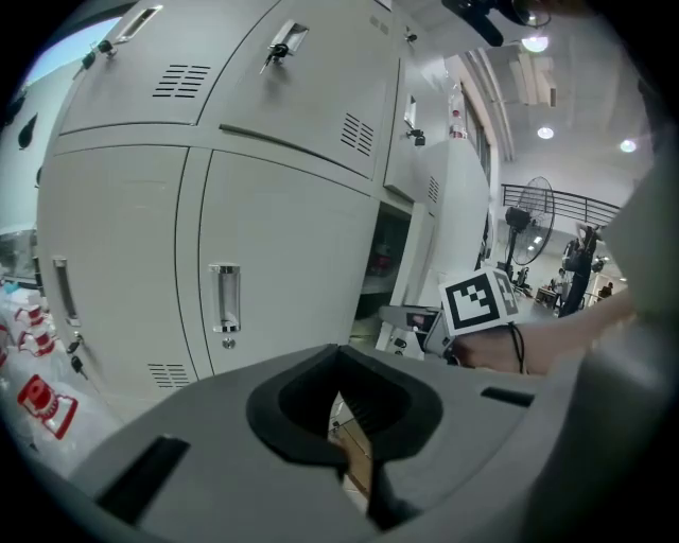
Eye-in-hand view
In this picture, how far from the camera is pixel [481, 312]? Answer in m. ~0.133 metres
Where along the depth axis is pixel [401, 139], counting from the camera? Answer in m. ~0.286 metres
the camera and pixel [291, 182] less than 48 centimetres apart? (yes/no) Yes
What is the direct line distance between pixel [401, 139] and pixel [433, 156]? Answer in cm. ~16.4 centimetres
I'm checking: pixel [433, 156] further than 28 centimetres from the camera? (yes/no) Yes
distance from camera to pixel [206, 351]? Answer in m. ~0.199 metres
